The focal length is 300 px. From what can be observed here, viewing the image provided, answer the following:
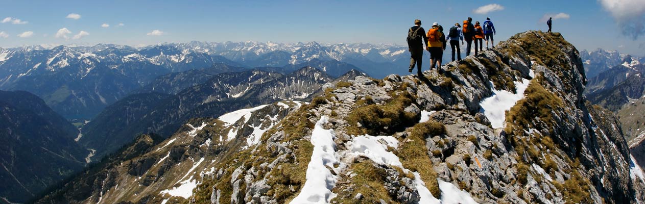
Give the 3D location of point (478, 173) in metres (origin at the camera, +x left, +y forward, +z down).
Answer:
(-9.64, 18.62, 4.41)

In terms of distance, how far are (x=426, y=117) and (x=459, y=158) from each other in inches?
213

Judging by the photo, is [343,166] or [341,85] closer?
[343,166]

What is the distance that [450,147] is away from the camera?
20.4 metres

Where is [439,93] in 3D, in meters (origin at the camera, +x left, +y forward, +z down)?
(-11.31, 29.11, -0.86)

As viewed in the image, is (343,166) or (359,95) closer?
(343,166)

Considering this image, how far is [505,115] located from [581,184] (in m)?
8.92

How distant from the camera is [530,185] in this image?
1989 cm

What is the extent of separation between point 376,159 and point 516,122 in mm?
21942

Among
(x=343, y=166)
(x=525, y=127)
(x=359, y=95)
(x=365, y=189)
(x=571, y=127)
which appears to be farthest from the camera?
(x=571, y=127)

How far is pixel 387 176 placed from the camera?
532 inches

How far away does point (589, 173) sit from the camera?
31.0m

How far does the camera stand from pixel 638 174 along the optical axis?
2667 inches

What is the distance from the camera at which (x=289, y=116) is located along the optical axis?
2298cm

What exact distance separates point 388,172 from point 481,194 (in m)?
7.10

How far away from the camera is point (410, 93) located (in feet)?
87.0

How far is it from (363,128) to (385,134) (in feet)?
5.54

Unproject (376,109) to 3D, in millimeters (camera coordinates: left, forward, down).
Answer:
(-3926, 21828, 574)

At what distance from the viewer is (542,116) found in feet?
109

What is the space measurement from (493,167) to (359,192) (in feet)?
43.1

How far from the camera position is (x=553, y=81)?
46125 millimetres

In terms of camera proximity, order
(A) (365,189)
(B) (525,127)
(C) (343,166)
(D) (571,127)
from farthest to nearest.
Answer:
1. (D) (571,127)
2. (B) (525,127)
3. (C) (343,166)
4. (A) (365,189)

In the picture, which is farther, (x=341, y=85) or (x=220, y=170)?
(x=341, y=85)
